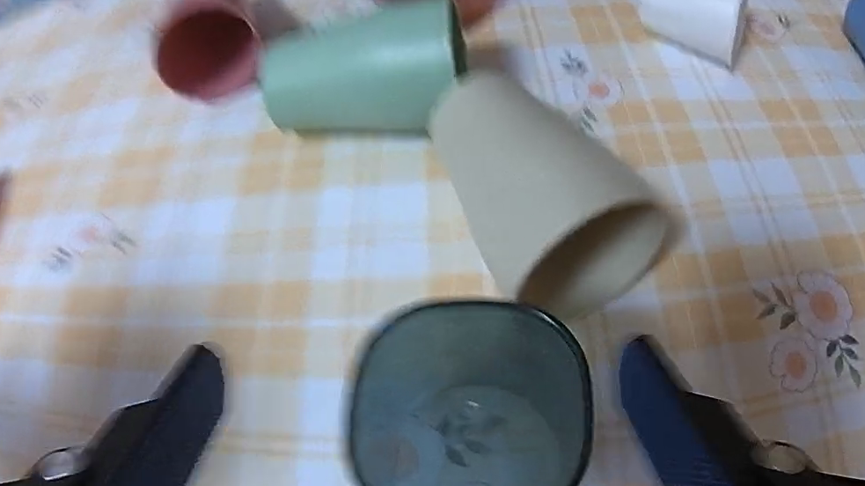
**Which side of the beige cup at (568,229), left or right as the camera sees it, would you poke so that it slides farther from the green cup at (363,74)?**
left

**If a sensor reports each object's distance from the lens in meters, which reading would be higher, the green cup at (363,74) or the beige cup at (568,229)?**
the green cup

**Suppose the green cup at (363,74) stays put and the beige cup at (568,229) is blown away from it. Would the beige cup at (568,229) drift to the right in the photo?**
yes

